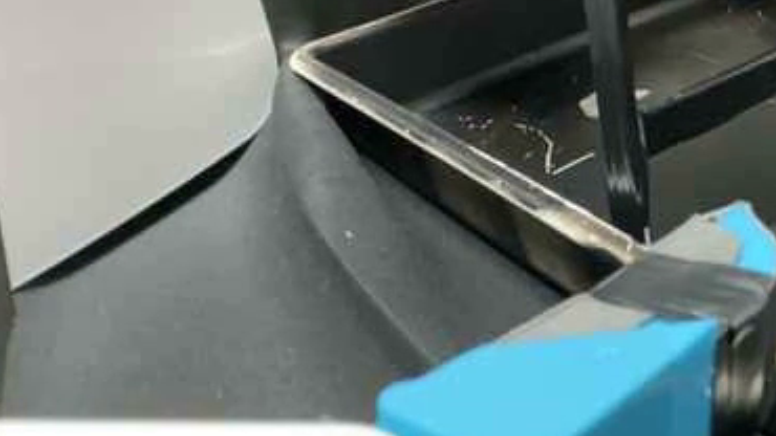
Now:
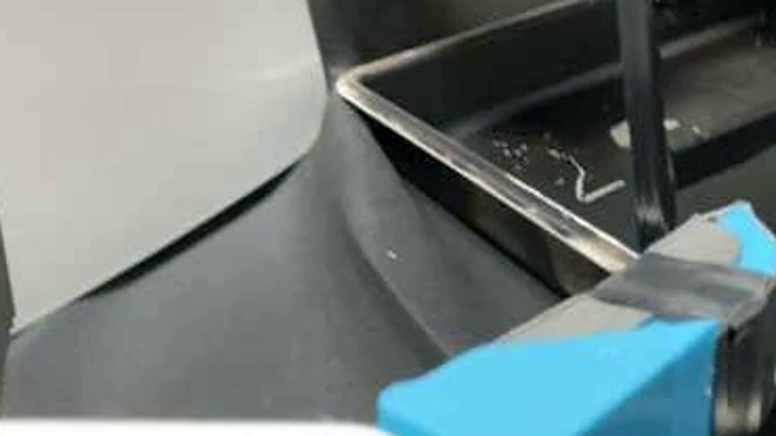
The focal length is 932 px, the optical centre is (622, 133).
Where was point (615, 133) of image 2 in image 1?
[584, 104]
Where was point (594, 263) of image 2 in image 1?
[564, 235]
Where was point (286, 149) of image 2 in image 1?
[237, 128]
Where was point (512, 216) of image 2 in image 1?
[478, 190]
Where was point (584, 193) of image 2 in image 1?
[553, 166]
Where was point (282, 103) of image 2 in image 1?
[230, 80]
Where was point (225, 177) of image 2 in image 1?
[171, 158]
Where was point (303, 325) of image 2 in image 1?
[256, 312]
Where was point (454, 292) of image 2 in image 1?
[416, 272]
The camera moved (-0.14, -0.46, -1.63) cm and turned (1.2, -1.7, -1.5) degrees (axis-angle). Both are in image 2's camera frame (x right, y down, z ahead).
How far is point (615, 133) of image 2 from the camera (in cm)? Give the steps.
In image 1: (584, 104)
Lens distortion: small
Without the rotation = (584, 104) rotated by (-1.2, 1.7, 1.5) degrees = (612, 123)
Shift in y = 123 - 133 = -10 px
Pixels from centre = 123 - 133 = -10 px
Depth = (focal length · move down - pixels from centre · move ahead) / shift = (932 · (-0.46) - (-10) · (-1.63)) / (-10) = (-428.72 - 16.3) / (-10) = -445.02 / (-10) = 44.5 cm
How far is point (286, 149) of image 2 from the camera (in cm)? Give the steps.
In image 1: (237, 128)
Lens distortion: small
Without the rotation = (237, 128) rotated by (-1.2, 1.7, 1.5) degrees = (269, 138)
Shift in x = 269 - 286 = -17 px
Pixels from centre = 269 - 622 = -353 px
Depth = (focal length · move right - pixels from centre · move ahead) / shift = (932 · (-0.14) - (-353) · (-1.63)) / (-17) = (-130.48 - 575.39) / (-17) = -705.87 / (-17) = 41.5 cm
